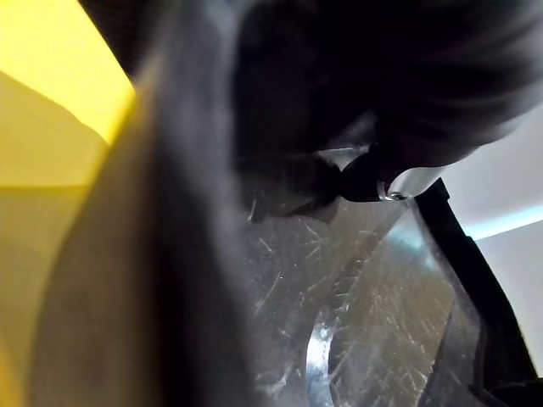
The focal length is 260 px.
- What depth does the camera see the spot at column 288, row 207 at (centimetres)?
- approximately 8.5 centimetres
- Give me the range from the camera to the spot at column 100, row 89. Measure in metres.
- approximately 0.068 metres
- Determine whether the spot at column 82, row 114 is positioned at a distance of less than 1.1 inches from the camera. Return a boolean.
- false
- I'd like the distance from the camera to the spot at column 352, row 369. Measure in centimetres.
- approximately 7.9 centimetres
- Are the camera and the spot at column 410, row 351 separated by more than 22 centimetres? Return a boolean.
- false
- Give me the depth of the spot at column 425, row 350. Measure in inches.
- approximately 4.1 inches
